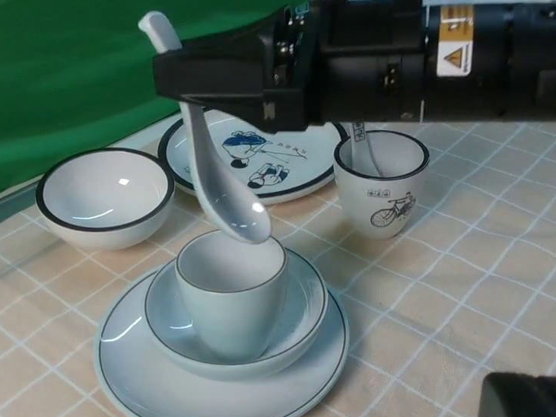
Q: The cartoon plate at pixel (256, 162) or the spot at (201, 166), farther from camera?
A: The cartoon plate at pixel (256, 162).
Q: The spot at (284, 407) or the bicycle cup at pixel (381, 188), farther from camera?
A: The bicycle cup at pixel (381, 188).
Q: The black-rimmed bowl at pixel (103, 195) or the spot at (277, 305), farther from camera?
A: The black-rimmed bowl at pixel (103, 195).
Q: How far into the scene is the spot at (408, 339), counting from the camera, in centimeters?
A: 50.2 cm.
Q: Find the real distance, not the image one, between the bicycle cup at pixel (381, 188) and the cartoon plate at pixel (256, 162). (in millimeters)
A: 186 mm.
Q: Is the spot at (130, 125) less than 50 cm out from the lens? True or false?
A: False.
